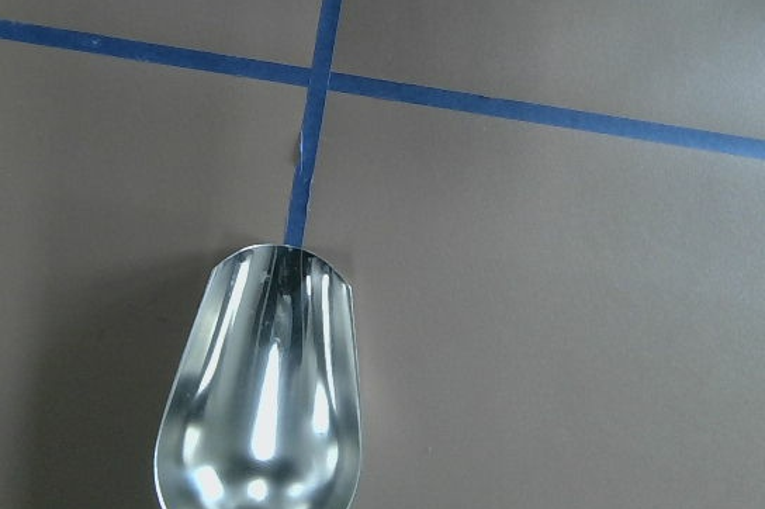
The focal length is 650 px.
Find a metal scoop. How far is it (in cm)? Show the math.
Position in the image: (260, 435)
Edge pixels: (173, 385), (357, 385)
Size in pixels = 357 - 173 = 184 px
True size: about 9.0 cm
Distance from the camera = focal length * true size / size in pixels = 650 * 9.0 / 184 = 31.8 cm
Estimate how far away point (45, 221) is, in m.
0.340
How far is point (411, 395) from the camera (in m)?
0.345
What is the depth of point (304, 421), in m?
0.318
